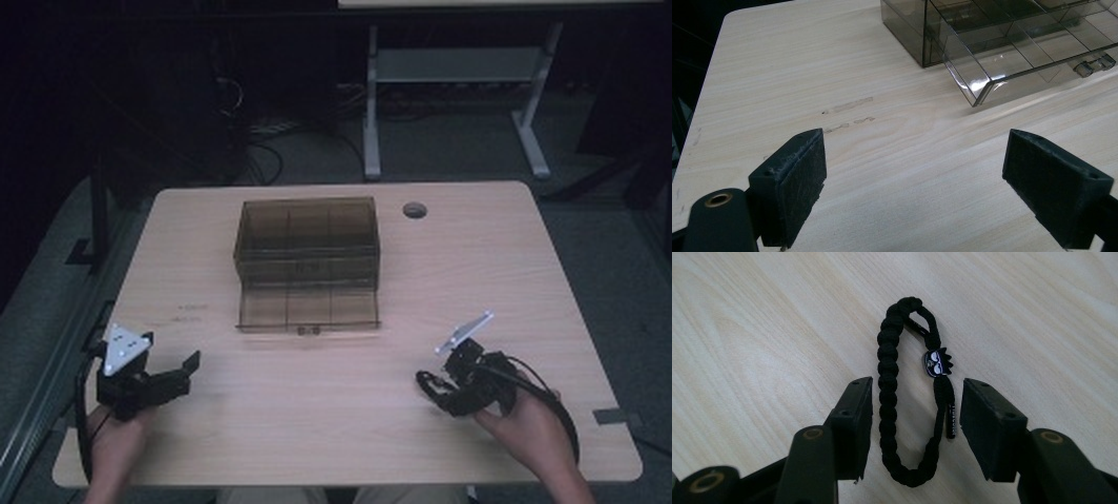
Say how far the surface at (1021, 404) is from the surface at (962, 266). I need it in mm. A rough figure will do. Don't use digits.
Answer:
eighty-two millimetres
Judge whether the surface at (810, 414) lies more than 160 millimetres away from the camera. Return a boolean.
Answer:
false
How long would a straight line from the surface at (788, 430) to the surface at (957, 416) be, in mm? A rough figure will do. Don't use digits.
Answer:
ninety millimetres
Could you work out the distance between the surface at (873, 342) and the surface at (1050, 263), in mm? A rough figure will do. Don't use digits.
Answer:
one hundred nine millimetres
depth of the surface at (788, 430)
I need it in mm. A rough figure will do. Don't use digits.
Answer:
one hundred twenty-two millimetres
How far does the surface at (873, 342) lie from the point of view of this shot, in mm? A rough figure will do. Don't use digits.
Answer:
one hundred twenty-five millimetres
